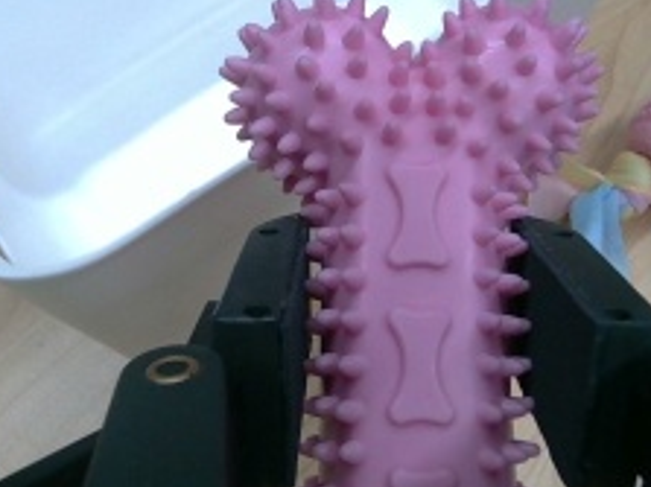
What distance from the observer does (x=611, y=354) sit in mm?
72

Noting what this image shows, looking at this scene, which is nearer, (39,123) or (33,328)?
(33,328)

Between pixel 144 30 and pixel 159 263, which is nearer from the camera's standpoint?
pixel 159 263

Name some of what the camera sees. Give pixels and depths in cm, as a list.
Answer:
- pink spiked bone toy (415, 275): 8.6 cm

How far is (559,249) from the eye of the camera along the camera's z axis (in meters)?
0.090

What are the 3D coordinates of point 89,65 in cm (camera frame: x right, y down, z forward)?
(-11.9, -9.0, 32.1)

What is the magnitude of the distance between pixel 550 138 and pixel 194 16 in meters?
0.284

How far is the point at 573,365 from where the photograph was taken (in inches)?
3.05

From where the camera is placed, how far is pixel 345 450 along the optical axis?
0.254ft

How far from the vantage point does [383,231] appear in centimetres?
8.8

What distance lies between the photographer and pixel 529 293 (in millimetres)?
90

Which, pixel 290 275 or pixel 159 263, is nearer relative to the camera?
pixel 290 275

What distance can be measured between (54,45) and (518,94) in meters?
0.271

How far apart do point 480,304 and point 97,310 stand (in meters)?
0.116

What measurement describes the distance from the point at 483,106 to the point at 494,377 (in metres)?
0.039

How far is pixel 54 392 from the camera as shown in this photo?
0.916 feet

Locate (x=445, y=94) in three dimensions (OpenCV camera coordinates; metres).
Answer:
(0.018, -0.022, 0.092)

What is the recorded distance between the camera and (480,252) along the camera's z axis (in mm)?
88
